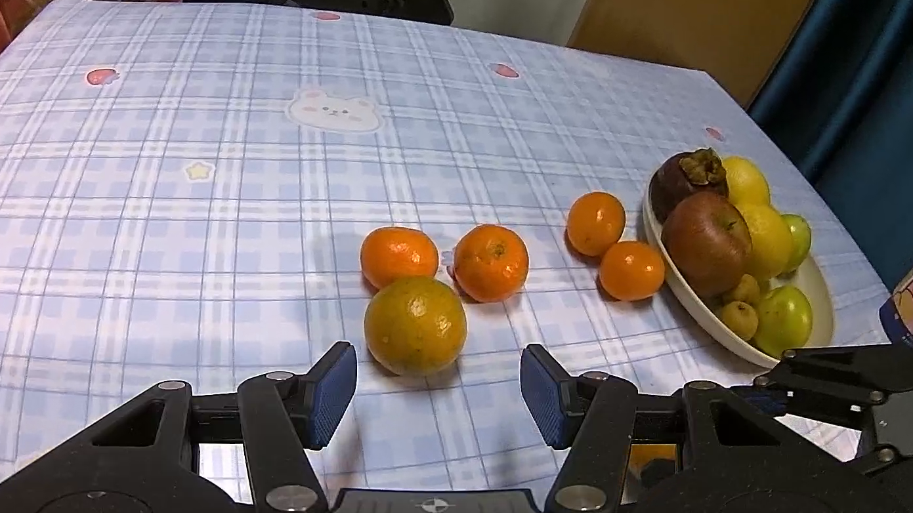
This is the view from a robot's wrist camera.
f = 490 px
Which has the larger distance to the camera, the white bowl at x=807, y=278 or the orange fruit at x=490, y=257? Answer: The white bowl.
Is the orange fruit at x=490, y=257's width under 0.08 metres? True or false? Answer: True.
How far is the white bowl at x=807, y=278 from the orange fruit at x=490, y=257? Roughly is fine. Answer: 0.31 metres.
